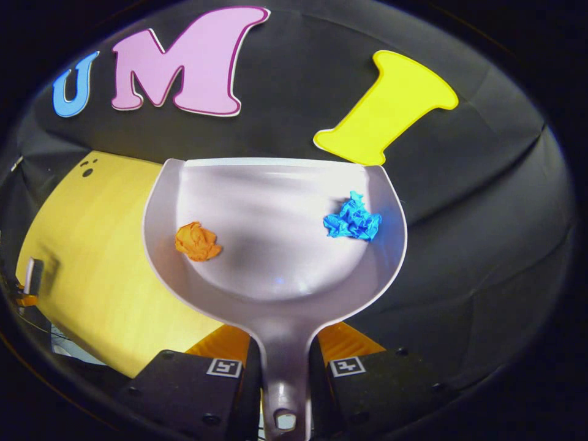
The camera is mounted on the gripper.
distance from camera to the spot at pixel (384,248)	15.2 cm.
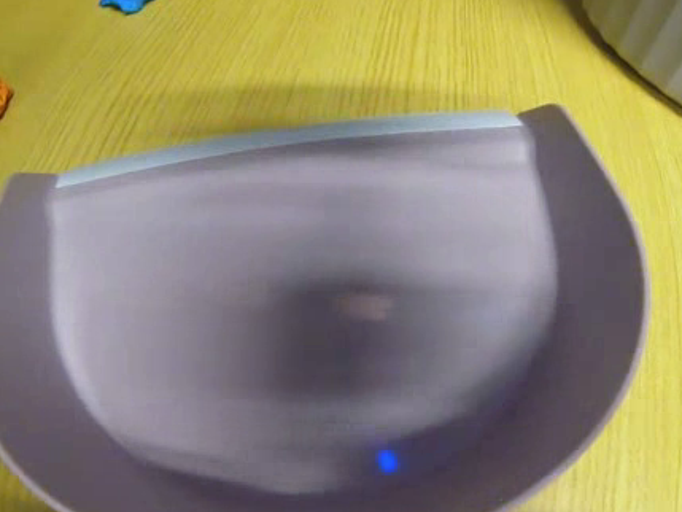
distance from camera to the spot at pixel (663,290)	16.6 cm.
